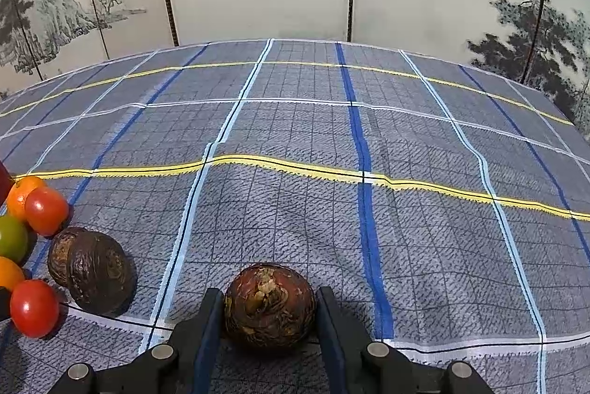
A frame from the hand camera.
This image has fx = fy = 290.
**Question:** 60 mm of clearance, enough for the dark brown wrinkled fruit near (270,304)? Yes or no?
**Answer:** Yes.

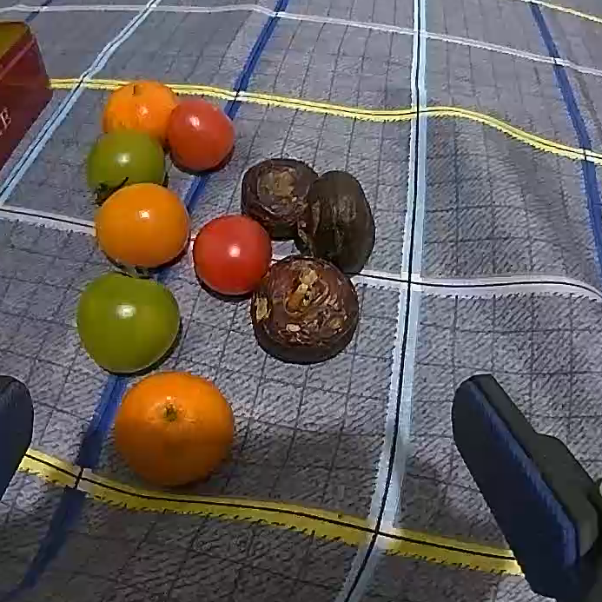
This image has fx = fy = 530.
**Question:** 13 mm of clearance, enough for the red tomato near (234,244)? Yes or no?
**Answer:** No.

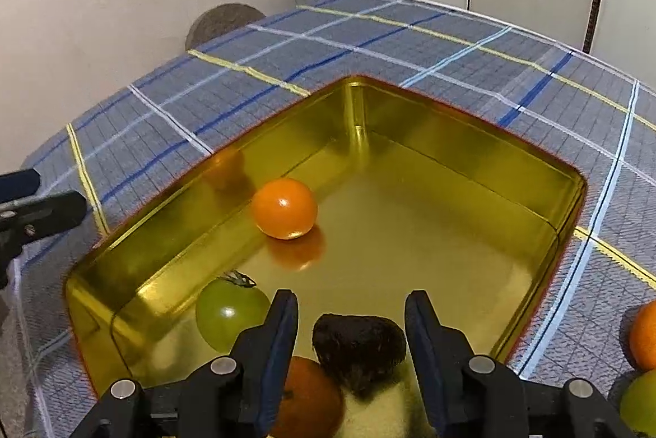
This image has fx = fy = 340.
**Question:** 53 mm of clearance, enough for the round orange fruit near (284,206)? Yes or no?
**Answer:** Yes.

